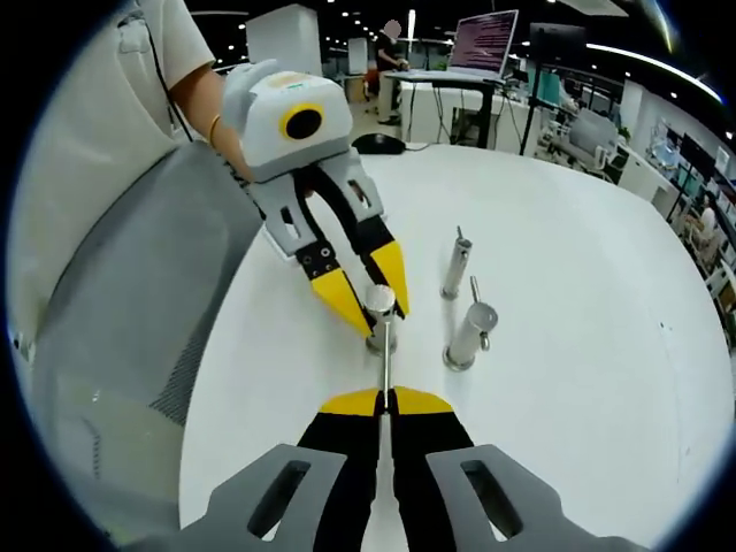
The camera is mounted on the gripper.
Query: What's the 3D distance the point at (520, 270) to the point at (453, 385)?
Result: 15.1 cm.
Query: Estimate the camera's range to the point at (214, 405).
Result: 15.1 cm.
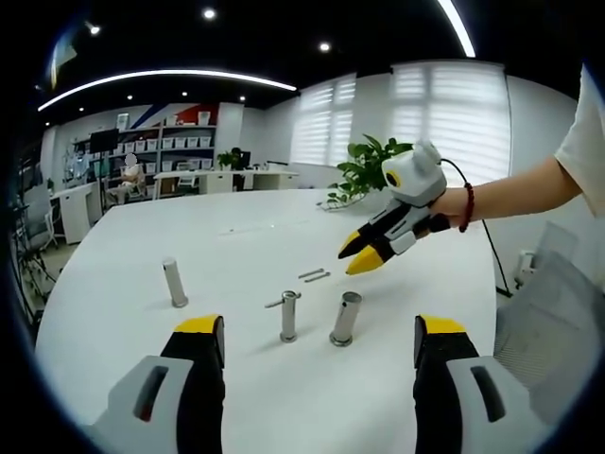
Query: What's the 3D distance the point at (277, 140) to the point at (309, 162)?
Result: 151.3 cm.
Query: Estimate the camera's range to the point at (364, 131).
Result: 276.3 cm.
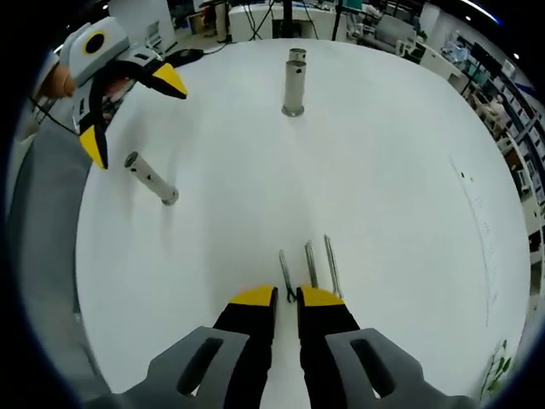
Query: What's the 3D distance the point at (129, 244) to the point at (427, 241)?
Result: 29.3 cm.
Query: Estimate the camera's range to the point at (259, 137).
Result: 17.1 cm.
